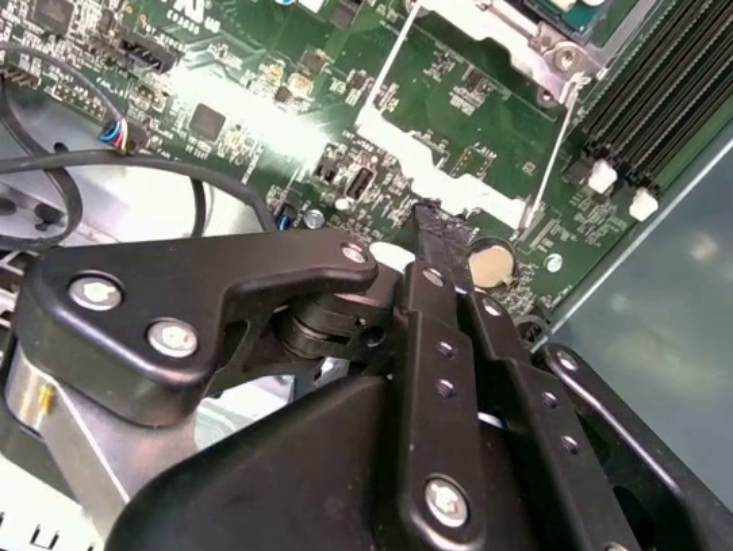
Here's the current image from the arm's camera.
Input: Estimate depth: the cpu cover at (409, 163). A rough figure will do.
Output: About 204 millimeters
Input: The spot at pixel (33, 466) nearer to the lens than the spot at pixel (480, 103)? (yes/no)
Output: Yes
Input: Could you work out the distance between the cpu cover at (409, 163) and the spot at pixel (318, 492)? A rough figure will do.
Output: About 157 millimeters
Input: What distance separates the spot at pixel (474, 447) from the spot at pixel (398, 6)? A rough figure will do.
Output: About 154 millimeters
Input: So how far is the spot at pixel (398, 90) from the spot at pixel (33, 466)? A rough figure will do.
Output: About 158 millimeters
